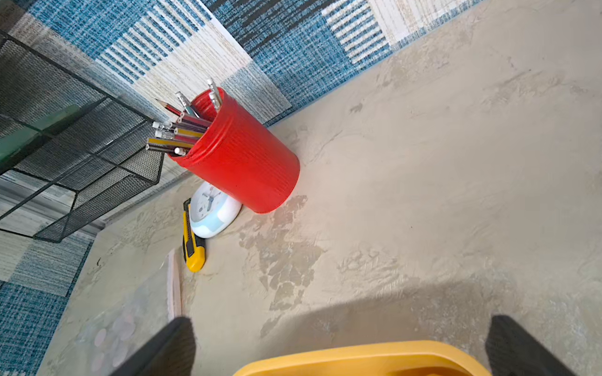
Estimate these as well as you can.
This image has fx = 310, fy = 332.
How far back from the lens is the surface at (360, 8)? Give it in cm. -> 46.6
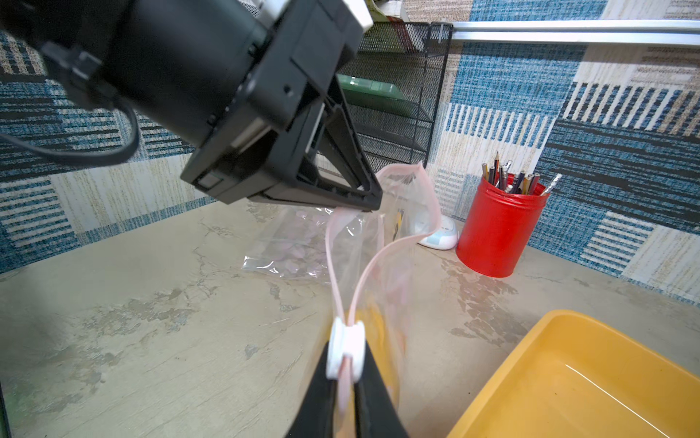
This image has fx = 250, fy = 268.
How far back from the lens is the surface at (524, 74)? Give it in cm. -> 49.8
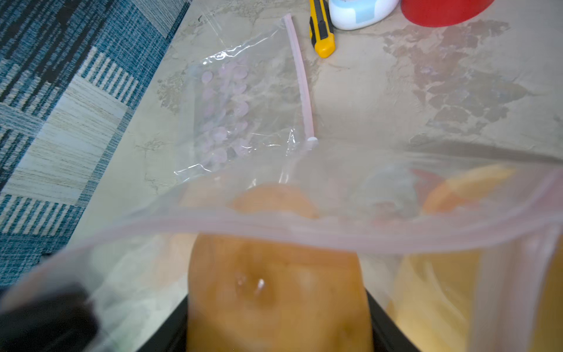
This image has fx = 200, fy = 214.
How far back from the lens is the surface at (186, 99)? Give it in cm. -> 41.5
